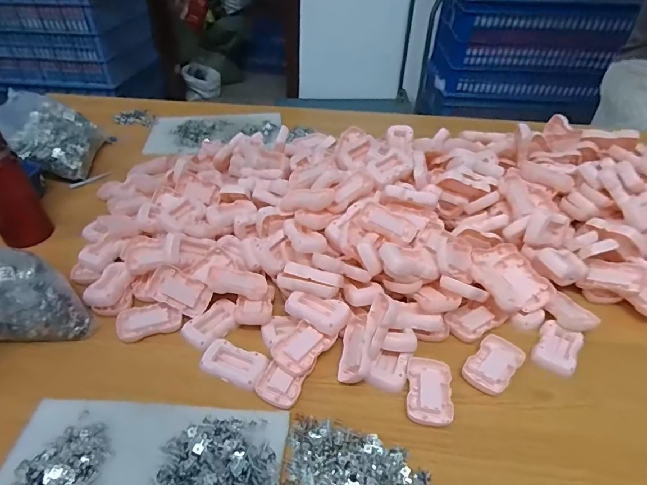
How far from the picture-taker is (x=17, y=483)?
1.321ft

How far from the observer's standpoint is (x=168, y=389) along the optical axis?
56.0 centimetres

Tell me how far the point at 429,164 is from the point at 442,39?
82.31 inches

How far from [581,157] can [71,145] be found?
3.569 feet

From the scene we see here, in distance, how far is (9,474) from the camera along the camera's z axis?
410mm

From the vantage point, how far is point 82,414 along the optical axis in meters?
0.467

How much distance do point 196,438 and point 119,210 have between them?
568mm

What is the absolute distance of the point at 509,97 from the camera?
101.04 inches

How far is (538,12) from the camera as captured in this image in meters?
2.277

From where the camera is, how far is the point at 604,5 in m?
2.260

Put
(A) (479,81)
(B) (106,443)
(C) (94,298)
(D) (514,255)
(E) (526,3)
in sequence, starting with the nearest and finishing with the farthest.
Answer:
1. (B) (106,443)
2. (C) (94,298)
3. (D) (514,255)
4. (E) (526,3)
5. (A) (479,81)

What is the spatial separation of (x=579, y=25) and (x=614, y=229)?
2.162 m

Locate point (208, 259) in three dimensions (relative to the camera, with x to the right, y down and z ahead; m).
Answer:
(-0.185, 0.029, 0.639)

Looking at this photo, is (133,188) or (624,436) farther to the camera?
(133,188)

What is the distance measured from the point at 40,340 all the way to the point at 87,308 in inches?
3.04

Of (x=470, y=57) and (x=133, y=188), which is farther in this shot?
(x=470, y=57)

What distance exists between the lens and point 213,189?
785 millimetres

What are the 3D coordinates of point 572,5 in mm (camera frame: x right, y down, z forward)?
(1254, -1192, 2263)

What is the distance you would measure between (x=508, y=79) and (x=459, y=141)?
78.13 inches

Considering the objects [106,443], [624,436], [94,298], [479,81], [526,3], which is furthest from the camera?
[479,81]

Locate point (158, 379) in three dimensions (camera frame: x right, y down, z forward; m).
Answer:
(-0.239, 0.198, 0.561)

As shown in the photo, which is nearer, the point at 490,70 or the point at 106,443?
the point at 106,443

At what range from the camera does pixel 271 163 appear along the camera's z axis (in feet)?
2.642
